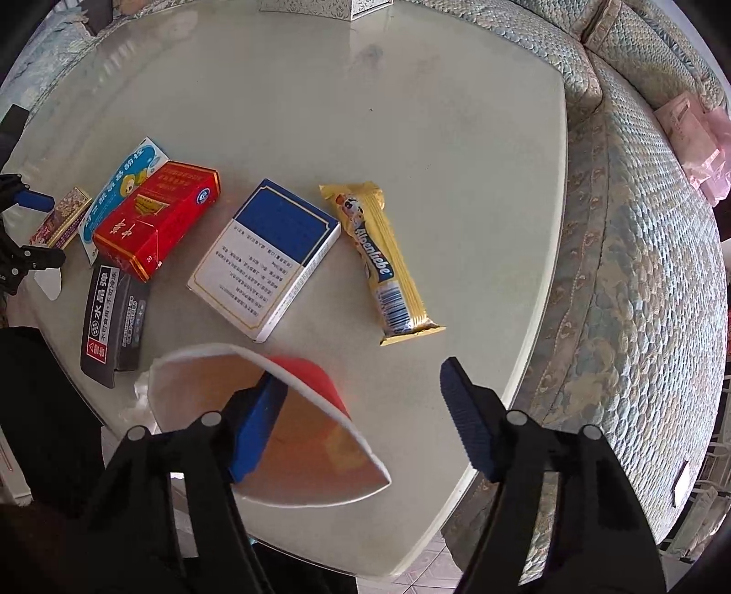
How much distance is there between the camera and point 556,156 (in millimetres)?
212

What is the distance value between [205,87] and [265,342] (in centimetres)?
27.8

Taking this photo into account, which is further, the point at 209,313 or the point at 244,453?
the point at 209,313

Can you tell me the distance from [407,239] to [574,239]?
1.325ft

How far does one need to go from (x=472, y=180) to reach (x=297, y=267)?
0.15 m

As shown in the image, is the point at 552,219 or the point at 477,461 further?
the point at 552,219

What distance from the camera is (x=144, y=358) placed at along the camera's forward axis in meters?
0.15

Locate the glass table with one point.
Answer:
(410, 114)

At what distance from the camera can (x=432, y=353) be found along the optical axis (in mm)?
168

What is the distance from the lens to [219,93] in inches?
7.93

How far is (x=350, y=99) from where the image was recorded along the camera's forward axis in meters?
0.20

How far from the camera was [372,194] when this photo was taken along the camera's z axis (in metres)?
0.16

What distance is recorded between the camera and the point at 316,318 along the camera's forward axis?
0.550ft

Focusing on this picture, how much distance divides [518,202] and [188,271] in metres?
0.25

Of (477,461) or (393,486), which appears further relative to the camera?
(393,486)

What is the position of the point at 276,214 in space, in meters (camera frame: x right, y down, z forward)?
(-0.053, -0.046, 0.156)

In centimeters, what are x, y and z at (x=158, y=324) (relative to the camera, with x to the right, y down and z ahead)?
(-14.7, 2.2, 15.8)

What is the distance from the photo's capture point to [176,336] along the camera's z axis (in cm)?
15.8
